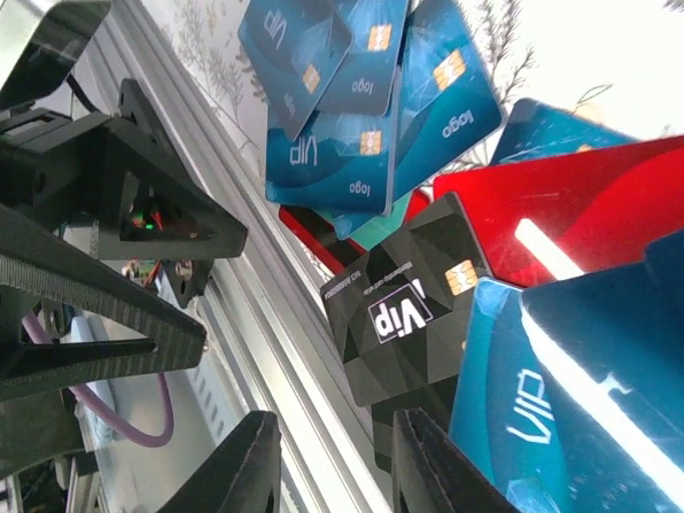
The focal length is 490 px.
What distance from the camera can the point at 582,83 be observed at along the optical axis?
0.126 m

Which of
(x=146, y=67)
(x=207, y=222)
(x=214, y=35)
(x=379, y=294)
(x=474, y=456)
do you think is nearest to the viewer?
(x=474, y=456)

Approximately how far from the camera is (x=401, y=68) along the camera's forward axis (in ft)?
0.565

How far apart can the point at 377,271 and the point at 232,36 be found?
169 millimetres

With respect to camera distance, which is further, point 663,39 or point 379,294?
point 379,294

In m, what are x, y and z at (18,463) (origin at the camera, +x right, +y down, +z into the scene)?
(-1.243, 0.794, 1.846)

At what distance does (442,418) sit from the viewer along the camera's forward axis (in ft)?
0.548

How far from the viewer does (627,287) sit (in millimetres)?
117

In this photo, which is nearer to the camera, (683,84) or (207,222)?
(683,84)

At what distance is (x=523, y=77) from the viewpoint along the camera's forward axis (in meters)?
0.138

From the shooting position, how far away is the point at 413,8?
166 millimetres

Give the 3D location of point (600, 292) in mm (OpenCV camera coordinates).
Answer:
(64, 9, 122)

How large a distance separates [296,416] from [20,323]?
131 mm

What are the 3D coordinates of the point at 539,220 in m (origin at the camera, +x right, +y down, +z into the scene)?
(0.054, -0.010, 0.136)

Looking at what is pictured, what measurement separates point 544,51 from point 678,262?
0.064 m

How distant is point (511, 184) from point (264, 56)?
14.8cm

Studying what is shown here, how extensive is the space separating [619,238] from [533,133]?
37 millimetres

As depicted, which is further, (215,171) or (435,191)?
(215,171)

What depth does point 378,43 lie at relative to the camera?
177mm

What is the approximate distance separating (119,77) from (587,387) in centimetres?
45.2

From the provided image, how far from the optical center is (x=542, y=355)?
5.33 inches

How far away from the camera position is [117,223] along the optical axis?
222mm

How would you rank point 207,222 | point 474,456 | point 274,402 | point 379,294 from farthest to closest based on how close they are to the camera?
point 274,402
point 207,222
point 379,294
point 474,456
